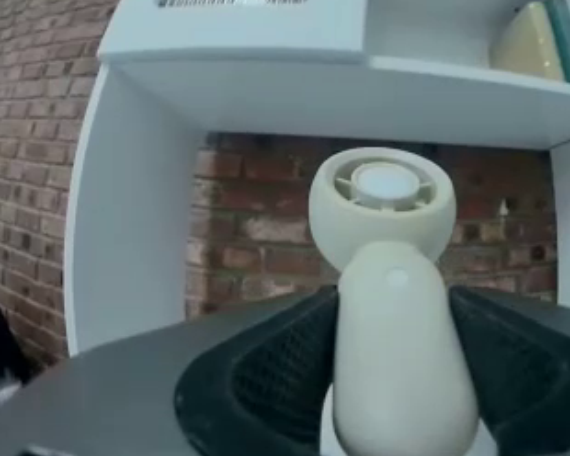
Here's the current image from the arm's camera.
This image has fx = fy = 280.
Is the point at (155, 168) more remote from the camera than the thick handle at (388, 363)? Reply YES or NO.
YES
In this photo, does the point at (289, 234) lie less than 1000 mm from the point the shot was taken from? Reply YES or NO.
YES
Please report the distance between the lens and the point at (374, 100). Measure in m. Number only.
0.305
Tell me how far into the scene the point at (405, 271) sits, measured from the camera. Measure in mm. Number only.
97
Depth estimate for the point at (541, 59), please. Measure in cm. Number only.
25.5
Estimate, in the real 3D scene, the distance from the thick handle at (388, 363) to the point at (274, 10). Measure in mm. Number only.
301
